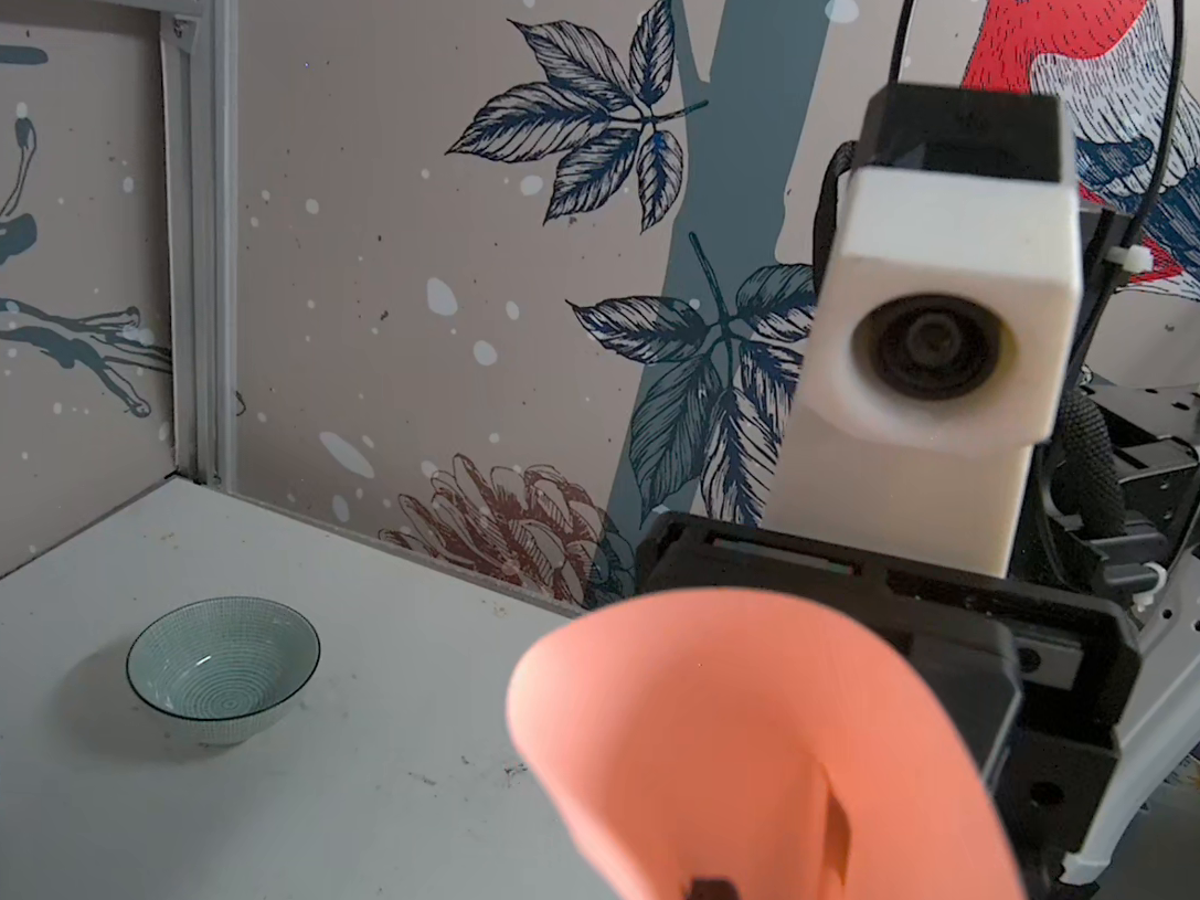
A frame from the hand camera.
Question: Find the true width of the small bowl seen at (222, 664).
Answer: 104 mm

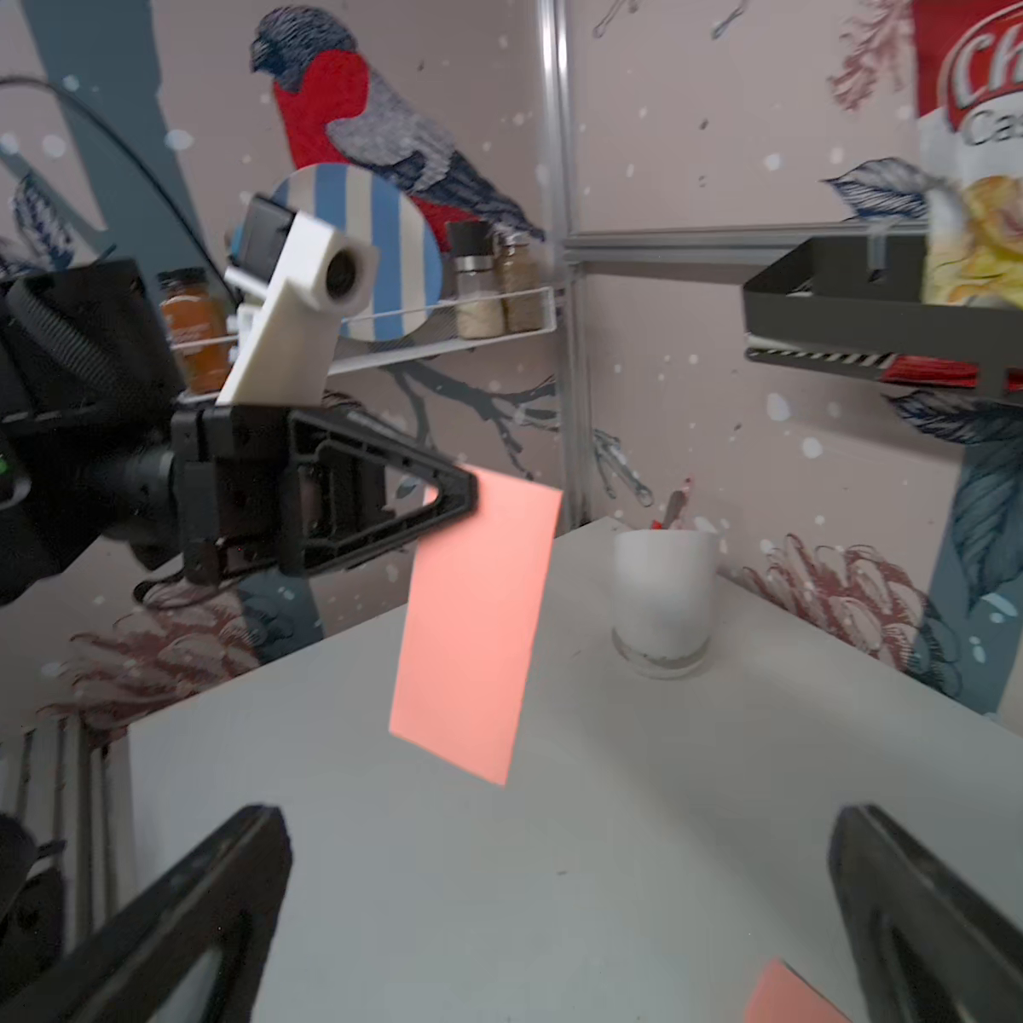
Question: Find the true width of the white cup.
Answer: 106 mm

